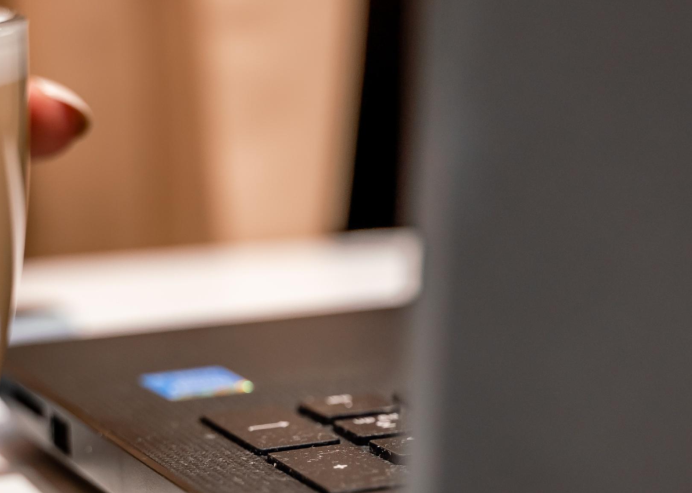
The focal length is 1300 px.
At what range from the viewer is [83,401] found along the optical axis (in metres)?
0.35

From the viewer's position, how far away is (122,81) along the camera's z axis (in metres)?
0.99

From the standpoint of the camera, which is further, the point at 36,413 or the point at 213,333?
the point at 213,333

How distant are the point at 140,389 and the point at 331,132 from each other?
69cm

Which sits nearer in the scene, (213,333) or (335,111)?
(213,333)

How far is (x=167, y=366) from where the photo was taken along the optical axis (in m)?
0.40

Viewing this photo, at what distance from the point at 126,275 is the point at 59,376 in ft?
1.03

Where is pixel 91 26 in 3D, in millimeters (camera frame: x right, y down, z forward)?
(-193, -166, 969)

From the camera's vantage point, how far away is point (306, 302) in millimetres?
599

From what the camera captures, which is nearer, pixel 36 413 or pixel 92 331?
pixel 36 413

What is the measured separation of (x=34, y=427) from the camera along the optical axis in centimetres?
38

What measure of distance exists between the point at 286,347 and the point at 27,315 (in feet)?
0.56

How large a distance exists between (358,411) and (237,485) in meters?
0.06

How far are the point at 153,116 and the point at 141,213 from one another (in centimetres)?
8

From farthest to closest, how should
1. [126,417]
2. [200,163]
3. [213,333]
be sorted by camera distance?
[200,163]
[213,333]
[126,417]

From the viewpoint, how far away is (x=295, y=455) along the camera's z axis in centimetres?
29

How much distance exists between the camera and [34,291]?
0.66m

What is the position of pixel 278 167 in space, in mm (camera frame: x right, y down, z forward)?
(-52, -61, 997)

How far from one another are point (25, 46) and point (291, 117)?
2.20 ft

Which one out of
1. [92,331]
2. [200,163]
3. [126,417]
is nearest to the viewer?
[126,417]

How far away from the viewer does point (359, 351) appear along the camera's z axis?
1.36 ft

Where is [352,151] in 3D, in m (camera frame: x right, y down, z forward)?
(0.01, -0.11, 1.56)

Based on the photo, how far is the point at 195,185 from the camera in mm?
988
